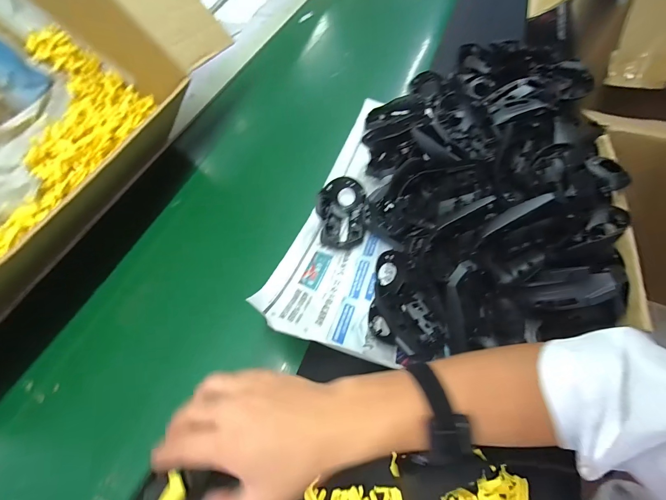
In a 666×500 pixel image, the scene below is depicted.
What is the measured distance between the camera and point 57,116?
474mm

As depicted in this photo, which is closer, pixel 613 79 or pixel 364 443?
pixel 364 443

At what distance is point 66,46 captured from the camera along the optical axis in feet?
1.580

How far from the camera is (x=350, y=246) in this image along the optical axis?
0.462 m

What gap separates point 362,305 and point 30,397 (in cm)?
40.0

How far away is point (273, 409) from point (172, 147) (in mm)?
564

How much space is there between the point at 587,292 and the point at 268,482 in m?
0.313

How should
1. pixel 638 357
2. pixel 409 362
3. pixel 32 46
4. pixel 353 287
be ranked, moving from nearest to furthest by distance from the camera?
pixel 638 357, pixel 409 362, pixel 353 287, pixel 32 46

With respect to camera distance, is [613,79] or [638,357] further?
[613,79]

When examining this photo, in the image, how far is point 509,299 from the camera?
0.322m

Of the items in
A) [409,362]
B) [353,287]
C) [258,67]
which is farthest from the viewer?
[258,67]

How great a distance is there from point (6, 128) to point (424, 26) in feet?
5.559

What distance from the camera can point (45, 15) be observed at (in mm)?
496

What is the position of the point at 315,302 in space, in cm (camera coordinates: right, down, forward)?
(-2.2, 6.5, 40.4)

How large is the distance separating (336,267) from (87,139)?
417mm

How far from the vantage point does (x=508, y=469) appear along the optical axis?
0.320 m

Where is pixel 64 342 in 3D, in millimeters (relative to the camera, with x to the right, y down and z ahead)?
(-329, 113, 394)

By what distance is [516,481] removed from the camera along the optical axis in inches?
12.25

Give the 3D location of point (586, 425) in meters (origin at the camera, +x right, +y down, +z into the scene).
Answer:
(0.167, 0.116, 0.213)

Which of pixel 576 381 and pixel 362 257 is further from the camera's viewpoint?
pixel 362 257

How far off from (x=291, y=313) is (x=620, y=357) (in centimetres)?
28.4

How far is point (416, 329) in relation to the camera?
36.6cm

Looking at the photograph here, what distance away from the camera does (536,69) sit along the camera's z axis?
0.642 metres
